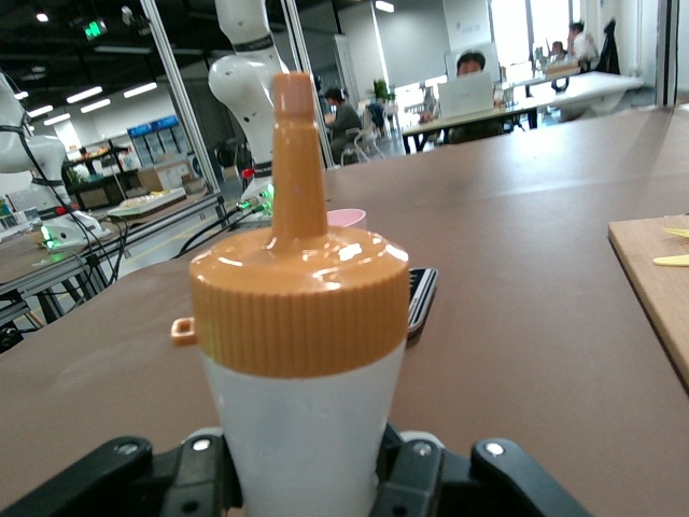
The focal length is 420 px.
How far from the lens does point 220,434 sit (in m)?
0.124

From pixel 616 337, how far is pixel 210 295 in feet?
1.254

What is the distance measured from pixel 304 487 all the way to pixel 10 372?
68.5cm

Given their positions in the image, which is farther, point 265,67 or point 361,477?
point 265,67

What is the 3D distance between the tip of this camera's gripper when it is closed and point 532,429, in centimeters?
19.5

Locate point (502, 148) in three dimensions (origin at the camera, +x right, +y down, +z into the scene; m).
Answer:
(0.485, -0.351, 1.298)

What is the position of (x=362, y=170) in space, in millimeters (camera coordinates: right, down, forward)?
(54, -321, 1494)

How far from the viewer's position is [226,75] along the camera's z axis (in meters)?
0.909

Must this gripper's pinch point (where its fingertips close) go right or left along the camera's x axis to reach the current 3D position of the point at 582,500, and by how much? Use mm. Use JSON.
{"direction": "right", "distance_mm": 145}

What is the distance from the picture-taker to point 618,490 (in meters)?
0.235

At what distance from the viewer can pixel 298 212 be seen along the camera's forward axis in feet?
0.293

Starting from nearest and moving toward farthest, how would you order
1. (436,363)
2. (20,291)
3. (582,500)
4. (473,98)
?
1. (582,500)
2. (436,363)
3. (20,291)
4. (473,98)

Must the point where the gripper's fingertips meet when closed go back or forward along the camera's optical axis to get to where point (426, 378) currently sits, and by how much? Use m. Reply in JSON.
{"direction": "forward", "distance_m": 0.201}

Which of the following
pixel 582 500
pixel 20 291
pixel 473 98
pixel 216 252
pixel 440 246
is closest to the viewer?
pixel 216 252

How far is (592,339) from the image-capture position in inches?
14.15

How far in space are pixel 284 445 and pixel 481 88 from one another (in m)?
2.761

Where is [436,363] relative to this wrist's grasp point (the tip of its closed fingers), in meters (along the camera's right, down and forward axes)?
(0.092, 0.035, 0.217)

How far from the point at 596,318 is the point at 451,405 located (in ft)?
0.569

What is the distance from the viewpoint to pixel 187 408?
0.404 m

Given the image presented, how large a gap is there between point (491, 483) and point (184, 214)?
1.874 meters

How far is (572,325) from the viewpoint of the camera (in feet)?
1.263

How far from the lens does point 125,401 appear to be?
0.441 meters

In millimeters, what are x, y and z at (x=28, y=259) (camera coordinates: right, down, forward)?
(-1134, -4, 1467)

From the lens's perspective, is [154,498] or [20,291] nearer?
[154,498]

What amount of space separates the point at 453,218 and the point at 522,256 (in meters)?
0.229

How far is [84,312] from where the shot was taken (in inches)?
29.25

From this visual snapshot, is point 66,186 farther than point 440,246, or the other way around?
point 66,186
